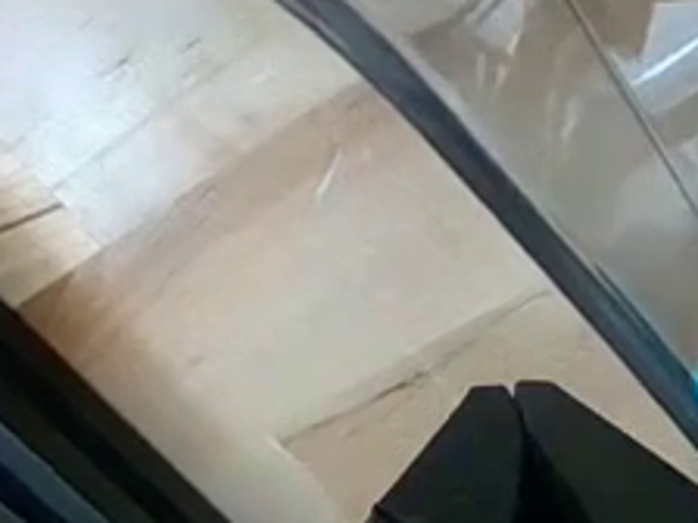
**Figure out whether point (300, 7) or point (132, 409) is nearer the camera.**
Point (300, 7).

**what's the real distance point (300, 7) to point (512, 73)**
3.0 centimeters.

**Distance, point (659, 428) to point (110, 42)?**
10.6 centimeters.

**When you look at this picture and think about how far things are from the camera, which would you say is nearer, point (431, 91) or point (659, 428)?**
Point (431, 91).

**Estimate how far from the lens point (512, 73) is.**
13.8 centimeters.

